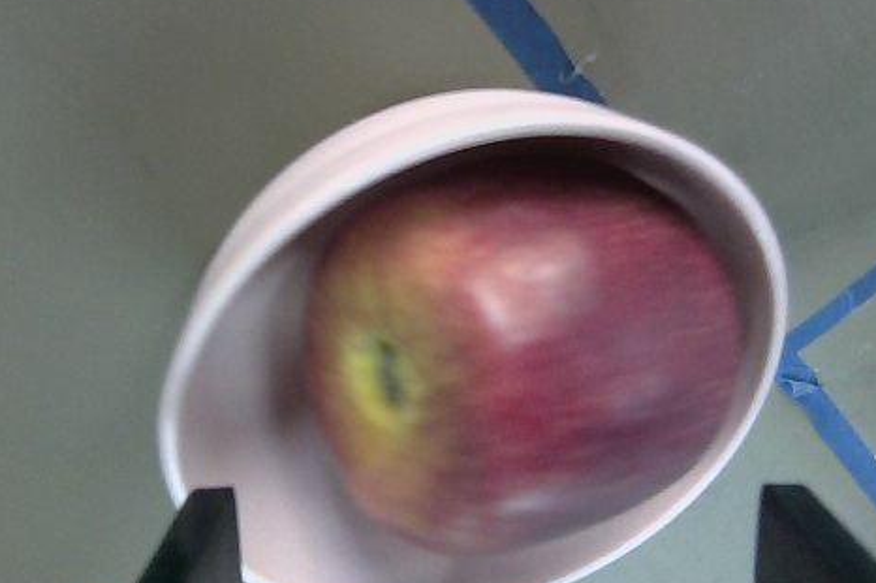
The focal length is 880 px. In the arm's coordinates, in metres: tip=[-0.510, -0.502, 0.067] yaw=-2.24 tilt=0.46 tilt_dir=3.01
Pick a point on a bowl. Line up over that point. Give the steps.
Bowl: at (237, 425)
Spot straight below the gripper: (494, 512)
Offset right in the picture: about -0.045 m
Offset up in the picture: about -0.013 m (measured in the arm's xy plane; from this camera angle, the point appears above the landing spot)
Picture right, in the arm's axes = (cos(yaw), sin(yaw)) = (cos(-2.24), sin(-2.24)) = (-0.620, -0.784)
Picture up, in the arm's axes = (-sin(yaw), cos(yaw)) = (0.784, -0.620)
Move = offset right * picture right + offset up * picture up = -0.045 * (-0.620, -0.784) + (-0.013) * (0.784, -0.620) = (0.018, 0.043) m
Target = tip + move = (-0.510, -0.502) + (0.018, 0.043) = (-0.492, -0.459) m
Distance to move = sqrt(0.018^2 + 0.043^2) = 0.047 m
Already lined up (within 0.02 m)? 0.047 >= 0.02, so no
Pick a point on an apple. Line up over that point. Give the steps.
Apple: at (525, 331)
Spot straight below the gripper: (494, 512)
Offset right in the picture: about 0.007 m
Offset up in the picture: about 0.033 m
Picture right, in the arm's axes = (cos(yaw), sin(yaw)) = (cos(-2.24), sin(-2.24)) = (-0.620, -0.784)
Picture up, in the arm's axes = (-sin(yaw), cos(yaw)) = (0.784, -0.620)
Move = offset right * picture right + offset up * picture up = 0.007 * (-0.620, -0.784) + 0.033 * (0.784, -0.620) = (0.022, -0.026) m
Target = tip + move = (-0.510, -0.502) + (0.022, -0.026) = (-0.488, -0.528) m
Distance to move = sqrt(0.022^2 + (-0.026)^2) = 0.034 m
Already lined up (within 0.02 m)? 0.034 >= 0.02, so no
